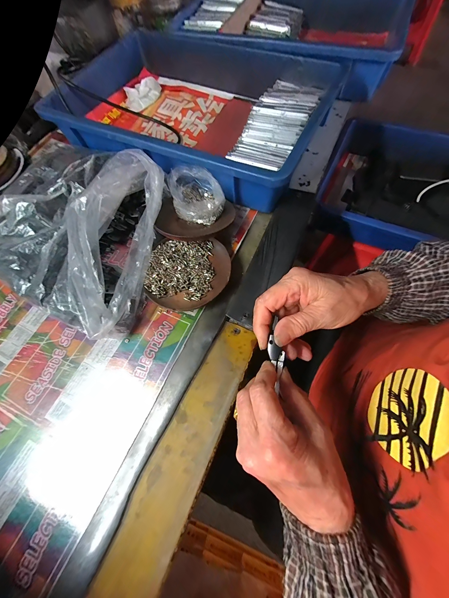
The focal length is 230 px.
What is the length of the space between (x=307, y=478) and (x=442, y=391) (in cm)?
12.8

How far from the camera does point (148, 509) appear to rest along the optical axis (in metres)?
0.214

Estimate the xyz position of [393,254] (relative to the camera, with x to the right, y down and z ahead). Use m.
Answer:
(0.194, -0.051, 0.261)

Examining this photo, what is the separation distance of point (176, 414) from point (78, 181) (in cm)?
35.7

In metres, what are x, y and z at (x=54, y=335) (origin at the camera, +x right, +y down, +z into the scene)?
(-0.217, 0.047, 0.290)

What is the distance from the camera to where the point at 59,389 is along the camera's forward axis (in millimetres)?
262

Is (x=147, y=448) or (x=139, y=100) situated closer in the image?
(x=147, y=448)

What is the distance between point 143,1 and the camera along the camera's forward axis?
464 mm

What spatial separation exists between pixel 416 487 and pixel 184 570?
503 mm

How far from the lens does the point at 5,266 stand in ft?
0.992

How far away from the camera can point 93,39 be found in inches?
18.73

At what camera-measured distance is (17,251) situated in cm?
30.7

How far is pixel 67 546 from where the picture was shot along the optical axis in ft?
0.678

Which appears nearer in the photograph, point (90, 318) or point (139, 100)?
point (90, 318)

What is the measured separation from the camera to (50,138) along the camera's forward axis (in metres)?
0.447

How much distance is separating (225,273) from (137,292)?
0.361ft

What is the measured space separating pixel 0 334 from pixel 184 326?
24.2 centimetres

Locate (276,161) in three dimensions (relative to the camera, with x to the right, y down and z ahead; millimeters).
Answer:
(79, -209, 345)

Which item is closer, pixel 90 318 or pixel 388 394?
pixel 388 394

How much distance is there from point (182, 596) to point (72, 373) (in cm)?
46.2

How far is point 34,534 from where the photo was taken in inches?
8.30
